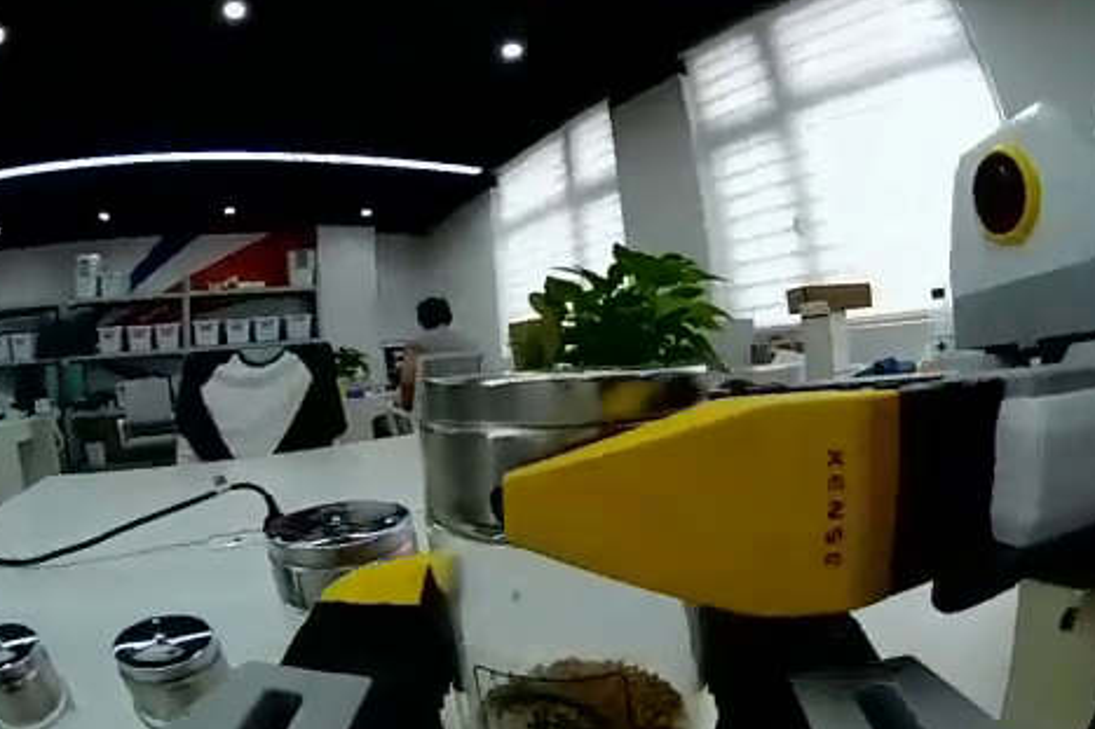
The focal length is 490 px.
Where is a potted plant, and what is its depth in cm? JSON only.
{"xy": [636, 315], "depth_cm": 85.1}
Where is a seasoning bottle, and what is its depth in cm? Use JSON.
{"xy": [577, 659], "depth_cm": 6.8}
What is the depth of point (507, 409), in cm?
6.7
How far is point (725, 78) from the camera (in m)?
2.457
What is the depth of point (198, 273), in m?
3.993
